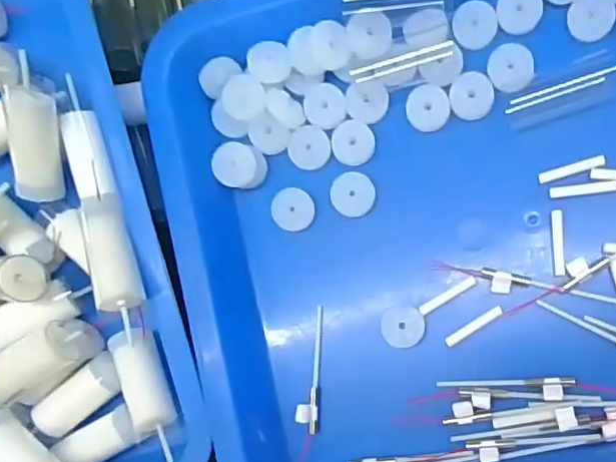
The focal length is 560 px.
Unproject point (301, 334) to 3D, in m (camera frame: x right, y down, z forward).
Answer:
(-0.002, 0.052, 0.282)

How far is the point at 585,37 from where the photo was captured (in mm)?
263

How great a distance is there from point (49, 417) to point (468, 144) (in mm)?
248

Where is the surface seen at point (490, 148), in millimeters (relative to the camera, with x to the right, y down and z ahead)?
(88, -39, 268)

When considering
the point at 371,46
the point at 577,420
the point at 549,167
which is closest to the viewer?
the point at 577,420

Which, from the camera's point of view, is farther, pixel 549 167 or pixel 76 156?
pixel 76 156

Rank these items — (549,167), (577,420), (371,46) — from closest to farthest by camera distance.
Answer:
1. (577,420)
2. (549,167)
3. (371,46)

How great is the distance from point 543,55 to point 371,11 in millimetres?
83

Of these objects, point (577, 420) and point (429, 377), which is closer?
point (577, 420)

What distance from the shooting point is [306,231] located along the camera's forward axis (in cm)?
29.0

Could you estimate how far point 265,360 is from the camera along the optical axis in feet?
0.936

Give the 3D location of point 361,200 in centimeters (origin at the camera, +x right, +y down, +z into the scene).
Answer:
(2.7, -1.4, 28.1)

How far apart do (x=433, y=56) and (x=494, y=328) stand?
0.133 m

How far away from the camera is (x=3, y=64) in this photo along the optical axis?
299 millimetres

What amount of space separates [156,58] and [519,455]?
25.2 cm

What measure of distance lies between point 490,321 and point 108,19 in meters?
0.251

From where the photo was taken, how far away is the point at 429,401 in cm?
25.6

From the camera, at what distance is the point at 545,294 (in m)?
0.249

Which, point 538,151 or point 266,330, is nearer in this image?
point 538,151

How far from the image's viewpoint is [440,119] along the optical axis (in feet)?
0.907

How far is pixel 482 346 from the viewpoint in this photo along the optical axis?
25.5 cm

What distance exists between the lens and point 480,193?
0.267m

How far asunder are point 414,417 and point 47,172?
21.0cm
